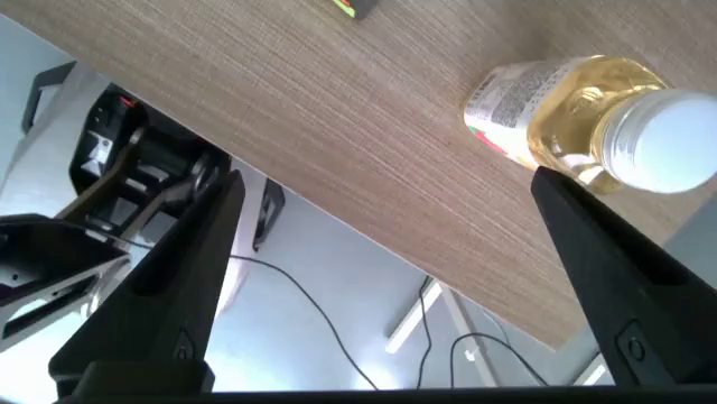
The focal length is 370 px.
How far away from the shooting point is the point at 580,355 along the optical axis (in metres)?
1.331

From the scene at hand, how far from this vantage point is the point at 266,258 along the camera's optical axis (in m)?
1.129

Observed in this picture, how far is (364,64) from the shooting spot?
289 mm

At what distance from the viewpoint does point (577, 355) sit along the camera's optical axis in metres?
1.332

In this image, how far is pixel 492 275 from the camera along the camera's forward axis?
14.07 inches

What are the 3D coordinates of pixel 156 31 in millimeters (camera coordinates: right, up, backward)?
(-153, 129, -273)

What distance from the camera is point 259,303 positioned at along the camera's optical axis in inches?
46.31

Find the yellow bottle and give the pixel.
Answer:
(583, 112)

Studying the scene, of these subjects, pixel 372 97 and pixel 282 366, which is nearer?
pixel 372 97

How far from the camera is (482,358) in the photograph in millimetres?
816

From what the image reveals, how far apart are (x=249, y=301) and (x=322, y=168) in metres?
0.980

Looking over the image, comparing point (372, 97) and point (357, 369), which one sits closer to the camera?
point (372, 97)

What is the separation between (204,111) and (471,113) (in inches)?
8.43

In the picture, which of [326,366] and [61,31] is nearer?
[61,31]

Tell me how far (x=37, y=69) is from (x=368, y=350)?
1254mm

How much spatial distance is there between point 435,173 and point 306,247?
0.849m

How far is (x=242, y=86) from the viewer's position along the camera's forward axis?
0.289 metres

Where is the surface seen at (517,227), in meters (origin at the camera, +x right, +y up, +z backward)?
(0.151, -0.024, -0.344)
